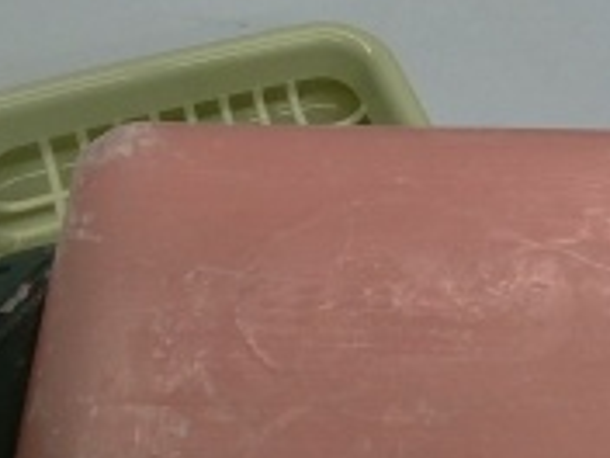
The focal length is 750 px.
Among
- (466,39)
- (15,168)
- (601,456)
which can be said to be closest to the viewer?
(601,456)

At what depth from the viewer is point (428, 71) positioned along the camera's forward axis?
9.73 inches

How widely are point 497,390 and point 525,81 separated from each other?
0.200 meters

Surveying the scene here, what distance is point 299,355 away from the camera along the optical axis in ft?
0.223

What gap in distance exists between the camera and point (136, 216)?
76 millimetres

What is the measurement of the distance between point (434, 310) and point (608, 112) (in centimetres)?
19.9

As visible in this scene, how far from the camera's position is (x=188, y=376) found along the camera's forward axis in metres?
0.067

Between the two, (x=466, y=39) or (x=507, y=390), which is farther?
(x=466, y=39)

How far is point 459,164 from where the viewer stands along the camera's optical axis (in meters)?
0.079

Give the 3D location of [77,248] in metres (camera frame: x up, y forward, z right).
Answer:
(-0.002, 0.075, -0.023)

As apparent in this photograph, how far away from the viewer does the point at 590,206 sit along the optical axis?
0.251 ft

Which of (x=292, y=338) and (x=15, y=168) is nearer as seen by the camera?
(x=292, y=338)

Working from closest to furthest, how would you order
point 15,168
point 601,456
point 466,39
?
point 601,456, point 15,168, point 466,39

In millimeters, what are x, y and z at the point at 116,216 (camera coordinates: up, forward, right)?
(1, 76, -19)

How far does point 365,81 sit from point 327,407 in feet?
0.498

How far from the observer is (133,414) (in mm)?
66

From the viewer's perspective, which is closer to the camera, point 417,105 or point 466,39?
point 417,105

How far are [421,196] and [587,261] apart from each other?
0.69 inches

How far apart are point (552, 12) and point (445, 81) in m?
0.055

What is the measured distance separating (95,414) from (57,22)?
0.681ft

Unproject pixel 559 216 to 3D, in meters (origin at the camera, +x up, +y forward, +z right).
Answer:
(0.001, 0.076, 0.026)

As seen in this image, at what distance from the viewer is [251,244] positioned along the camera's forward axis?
0.074m

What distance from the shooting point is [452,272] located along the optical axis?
0.072 m
